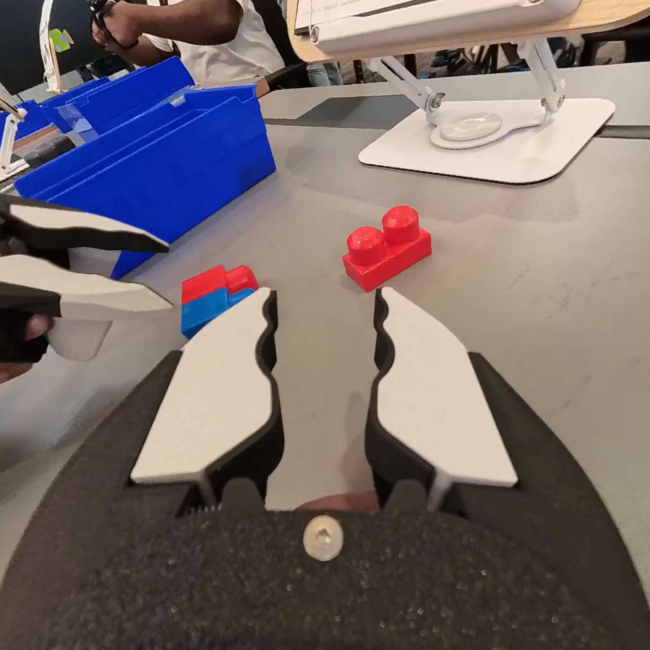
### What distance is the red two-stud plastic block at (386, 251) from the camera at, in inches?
Its depth is about 9.5 inches.

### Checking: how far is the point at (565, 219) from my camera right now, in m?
Depth: 0.235 meters.

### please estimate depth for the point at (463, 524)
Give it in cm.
5.2 centimeters or so.

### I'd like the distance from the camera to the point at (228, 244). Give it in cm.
The camera is 35.9 centimeters from the point at (228, 244).

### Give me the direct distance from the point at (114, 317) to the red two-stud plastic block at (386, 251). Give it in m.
About 0.184 meters apart.

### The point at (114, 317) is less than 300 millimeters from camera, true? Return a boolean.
True

